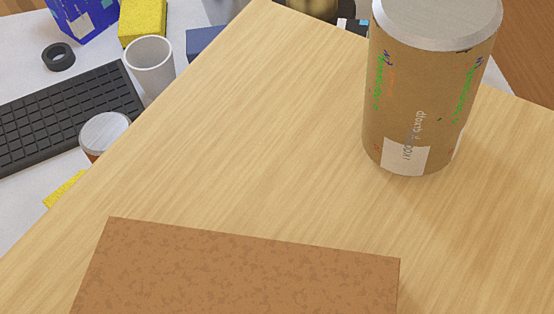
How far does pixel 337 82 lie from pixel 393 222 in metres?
0.124

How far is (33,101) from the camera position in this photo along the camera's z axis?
0.831 metres

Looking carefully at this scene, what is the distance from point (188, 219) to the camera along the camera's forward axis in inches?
13.92

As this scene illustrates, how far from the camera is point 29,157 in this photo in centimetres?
77.5

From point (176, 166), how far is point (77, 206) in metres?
0.071

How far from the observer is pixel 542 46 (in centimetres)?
189.1

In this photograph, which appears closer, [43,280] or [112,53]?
[43,280]

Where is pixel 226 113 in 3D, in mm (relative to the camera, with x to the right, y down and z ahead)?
(-38, -32, 401)

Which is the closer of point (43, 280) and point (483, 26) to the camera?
point (483, 26)

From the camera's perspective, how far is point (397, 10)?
0.272 meters

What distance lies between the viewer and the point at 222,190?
364mm

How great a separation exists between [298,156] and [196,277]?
0.116 meters

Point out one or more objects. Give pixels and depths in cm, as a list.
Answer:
- cup (148,57): 82.5 cm
- sponge (142,15): 89.7 cm
- can (425,71): 27.2 cm

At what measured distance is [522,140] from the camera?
0.367 metres

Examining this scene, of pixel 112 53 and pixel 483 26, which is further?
pixel 112 53

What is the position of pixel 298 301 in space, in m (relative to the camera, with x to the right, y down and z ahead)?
(0.011, 0.078, 0.289)

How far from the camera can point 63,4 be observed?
2.782ft

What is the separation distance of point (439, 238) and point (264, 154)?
13.0cm
